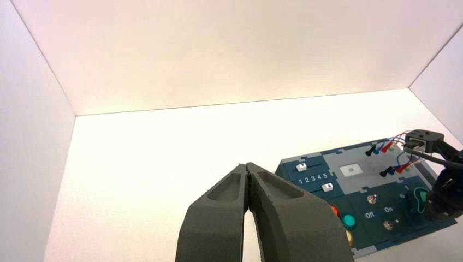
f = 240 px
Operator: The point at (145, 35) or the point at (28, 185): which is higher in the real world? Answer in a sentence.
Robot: It's the point at (145, 35).
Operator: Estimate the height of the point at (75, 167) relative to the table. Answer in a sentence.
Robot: It's 0 mm up.
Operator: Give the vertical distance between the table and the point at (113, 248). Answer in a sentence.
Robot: It's 0 mm up.
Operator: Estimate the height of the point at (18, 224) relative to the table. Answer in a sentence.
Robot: It's 92 mm up.
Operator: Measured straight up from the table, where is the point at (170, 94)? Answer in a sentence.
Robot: Its height is 53 mm.
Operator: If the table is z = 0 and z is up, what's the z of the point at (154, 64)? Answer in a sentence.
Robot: It's 154 mm up.
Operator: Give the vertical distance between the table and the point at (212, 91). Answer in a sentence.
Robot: Its height is 55 mm.
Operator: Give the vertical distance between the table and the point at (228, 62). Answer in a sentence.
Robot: It's 149 mm up.
